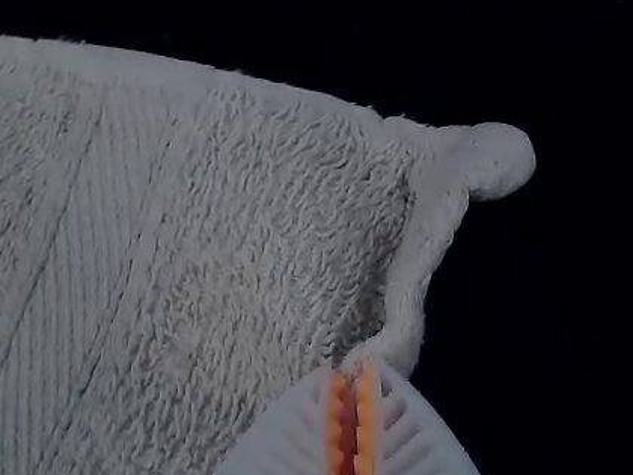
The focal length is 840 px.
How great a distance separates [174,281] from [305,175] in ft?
0.090

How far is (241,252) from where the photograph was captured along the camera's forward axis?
135mm

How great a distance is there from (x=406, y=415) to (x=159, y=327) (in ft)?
0.148

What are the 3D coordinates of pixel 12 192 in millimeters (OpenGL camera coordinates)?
(-57, 9, -147)

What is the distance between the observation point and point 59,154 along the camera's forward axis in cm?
14.7

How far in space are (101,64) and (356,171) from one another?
5.5cm

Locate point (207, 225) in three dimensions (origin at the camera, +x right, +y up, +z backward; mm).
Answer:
(-18, 2, -137)

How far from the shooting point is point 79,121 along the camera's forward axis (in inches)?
5.86

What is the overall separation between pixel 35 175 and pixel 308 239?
0.054m

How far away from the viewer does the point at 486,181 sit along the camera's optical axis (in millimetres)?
126

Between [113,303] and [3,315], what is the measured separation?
0.89 inches

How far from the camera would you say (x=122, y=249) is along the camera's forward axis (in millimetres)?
138

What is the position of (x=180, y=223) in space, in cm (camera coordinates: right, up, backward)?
(-2.3, 0.2, -13.8)

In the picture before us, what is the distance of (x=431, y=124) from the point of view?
133 mm

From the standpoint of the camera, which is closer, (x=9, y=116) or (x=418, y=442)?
(x=418, y=442)

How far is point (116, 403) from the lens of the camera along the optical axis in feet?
0.427

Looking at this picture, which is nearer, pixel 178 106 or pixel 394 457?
pixel 394 457

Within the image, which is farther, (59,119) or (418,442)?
(59,119)

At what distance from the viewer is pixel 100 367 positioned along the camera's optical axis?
13.3 centimetres

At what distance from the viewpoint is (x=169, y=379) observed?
0.130m

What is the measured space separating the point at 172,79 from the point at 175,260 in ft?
0.112
